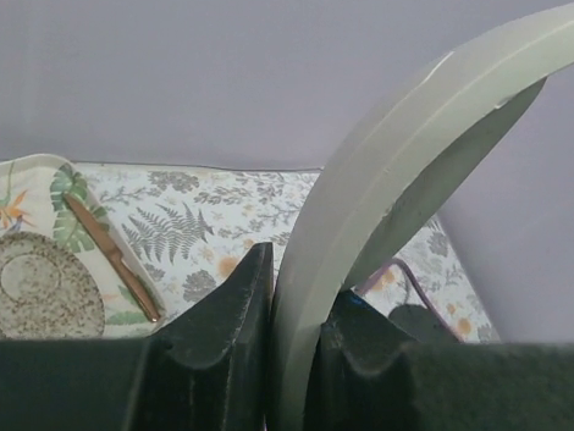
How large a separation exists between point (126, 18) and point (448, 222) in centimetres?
78.5

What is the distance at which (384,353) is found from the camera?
72 mm

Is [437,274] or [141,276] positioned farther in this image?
[437,274]

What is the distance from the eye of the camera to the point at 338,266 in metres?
0.090

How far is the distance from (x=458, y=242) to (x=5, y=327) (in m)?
0.851

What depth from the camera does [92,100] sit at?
63.5 cm

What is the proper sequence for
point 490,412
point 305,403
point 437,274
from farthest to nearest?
point 437,274 → point 305,403 → point 490,412

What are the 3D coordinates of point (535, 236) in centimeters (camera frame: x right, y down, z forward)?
(46.9, 3.9, 89.2)

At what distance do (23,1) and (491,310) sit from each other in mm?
939

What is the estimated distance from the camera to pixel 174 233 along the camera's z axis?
713mm

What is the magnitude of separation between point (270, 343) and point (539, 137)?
3.040ft

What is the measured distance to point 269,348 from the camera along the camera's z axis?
0.106m

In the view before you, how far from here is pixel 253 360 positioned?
8.1 cm

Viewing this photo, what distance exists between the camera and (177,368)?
0.042 m

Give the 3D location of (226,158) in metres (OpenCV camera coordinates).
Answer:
(-0.104, -0.100, 0.829)

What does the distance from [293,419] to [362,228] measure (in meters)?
0.042

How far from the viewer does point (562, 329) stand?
85.5 centimetres

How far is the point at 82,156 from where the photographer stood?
71.6 centimetres

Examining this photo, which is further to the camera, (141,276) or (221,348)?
(141,276)

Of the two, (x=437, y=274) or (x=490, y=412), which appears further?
(x=437, y=274)

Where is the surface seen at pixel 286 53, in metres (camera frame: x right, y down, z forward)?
(-0.001, -0.229, 0.669)

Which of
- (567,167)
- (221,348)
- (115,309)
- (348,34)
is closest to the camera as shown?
(221,348)

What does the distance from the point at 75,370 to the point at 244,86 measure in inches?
27.41
